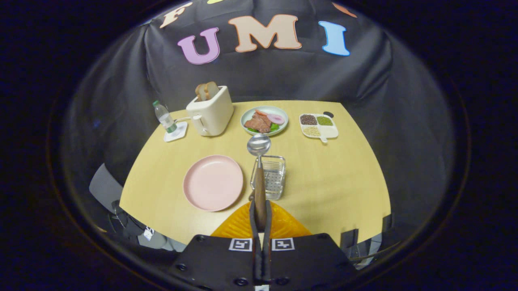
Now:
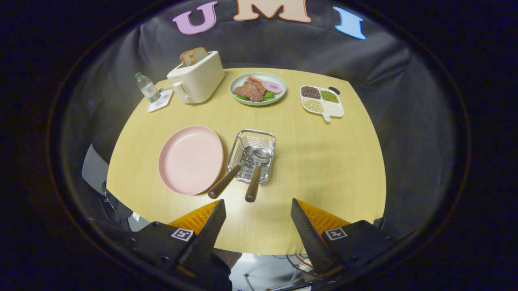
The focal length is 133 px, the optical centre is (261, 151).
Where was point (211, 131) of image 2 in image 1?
[230, 159]
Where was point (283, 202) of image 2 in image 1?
[297, 212]
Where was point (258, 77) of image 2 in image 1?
[263, 110]
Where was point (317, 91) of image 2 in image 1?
[313, 118]
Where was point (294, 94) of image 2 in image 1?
[295, 123]
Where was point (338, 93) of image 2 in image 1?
[332, 117]
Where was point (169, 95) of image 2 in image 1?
[184, 126]
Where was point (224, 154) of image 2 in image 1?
[244, 178]
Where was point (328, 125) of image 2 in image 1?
[326, 146]
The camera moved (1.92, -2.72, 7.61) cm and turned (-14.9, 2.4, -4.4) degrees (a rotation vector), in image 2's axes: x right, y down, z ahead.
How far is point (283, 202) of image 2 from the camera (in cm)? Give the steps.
Same point in image 1: (297, 212)
Lens distortion: too large to triangulate
Estimated depth ≈ 29.2 cm
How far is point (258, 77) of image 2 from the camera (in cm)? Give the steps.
Same point in image 1: (263, 110)
Lens distortion: too large to triangulate
Estimated depth ≈ 46.3 cm
